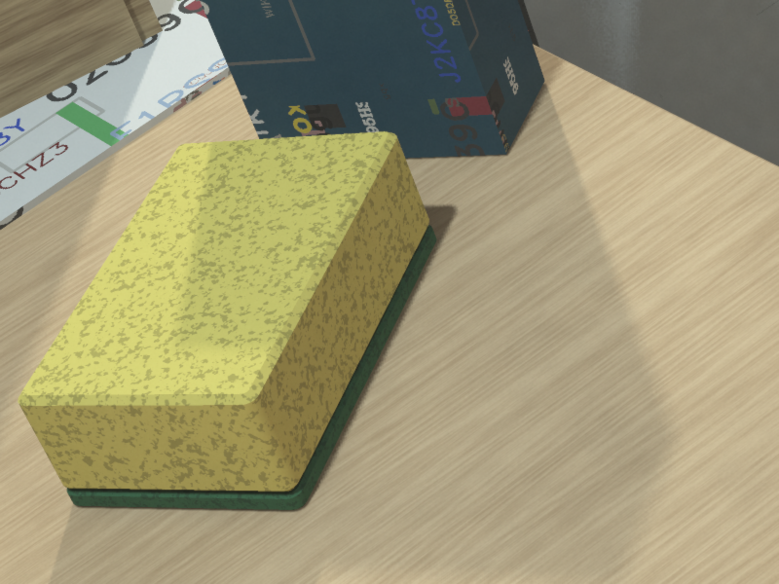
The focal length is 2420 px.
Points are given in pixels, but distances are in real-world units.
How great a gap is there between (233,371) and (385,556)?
0.062 m

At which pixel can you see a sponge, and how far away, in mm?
(233, 325), 643 mm

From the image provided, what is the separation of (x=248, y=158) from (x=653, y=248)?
121 millimetres

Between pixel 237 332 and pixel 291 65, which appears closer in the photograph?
pixel 237 332

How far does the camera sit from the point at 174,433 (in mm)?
635

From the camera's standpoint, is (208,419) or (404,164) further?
(404,164)

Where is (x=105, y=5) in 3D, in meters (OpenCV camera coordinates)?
(-0.100, -0.101, 0.850)

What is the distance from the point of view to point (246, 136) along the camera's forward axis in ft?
2.615

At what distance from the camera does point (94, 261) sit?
0.768 metres

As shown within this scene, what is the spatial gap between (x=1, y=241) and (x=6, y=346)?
6.0cm

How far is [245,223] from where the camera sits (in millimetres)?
680

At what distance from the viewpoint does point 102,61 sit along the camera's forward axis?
0.860 metres

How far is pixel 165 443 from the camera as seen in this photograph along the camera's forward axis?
25.16 inches

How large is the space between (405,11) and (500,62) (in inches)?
1.49

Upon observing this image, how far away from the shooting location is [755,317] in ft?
2.107

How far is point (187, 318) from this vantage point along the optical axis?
65.2 cm

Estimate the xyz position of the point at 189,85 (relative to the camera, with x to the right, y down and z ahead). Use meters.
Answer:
(-0.069, -0.071, 0.830)
